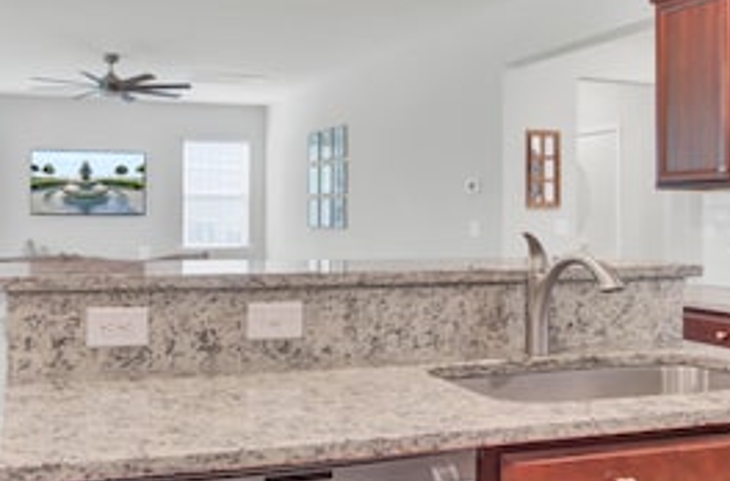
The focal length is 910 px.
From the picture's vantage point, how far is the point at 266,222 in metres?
11.3

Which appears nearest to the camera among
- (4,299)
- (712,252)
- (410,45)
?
(4,299)

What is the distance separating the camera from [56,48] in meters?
7.60

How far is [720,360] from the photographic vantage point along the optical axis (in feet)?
6.81

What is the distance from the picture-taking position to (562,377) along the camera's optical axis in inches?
81.1

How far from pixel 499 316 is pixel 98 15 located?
521 centimetres

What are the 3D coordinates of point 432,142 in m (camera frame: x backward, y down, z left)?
(-7.17, -0.77, -0.51)

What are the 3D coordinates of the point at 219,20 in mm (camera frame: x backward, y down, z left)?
(-6681, -1624, 1084)

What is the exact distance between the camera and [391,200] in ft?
25.8

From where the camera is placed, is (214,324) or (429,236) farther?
(429,236)

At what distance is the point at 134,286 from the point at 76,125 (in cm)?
923

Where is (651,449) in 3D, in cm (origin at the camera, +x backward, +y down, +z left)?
(-153, 34, -47)

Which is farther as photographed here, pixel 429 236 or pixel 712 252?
pixel 429 236

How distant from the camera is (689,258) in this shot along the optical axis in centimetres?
514

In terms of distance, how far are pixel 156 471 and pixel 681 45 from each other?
348 cm

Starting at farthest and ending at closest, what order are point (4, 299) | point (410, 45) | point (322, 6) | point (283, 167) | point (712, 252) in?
point (283, 167) → point (410, 45) → point (322, 6) → point (712, 252) → point (4, 299)

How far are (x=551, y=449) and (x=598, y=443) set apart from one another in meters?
0.09

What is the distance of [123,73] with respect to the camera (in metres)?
8.73

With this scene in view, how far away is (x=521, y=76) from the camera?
6.23 meters

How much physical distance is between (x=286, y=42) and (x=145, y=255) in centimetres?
415

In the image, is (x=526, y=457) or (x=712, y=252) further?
(x=712, y=252)

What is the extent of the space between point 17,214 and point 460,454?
9740 millimetres

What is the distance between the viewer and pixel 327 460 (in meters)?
1.33
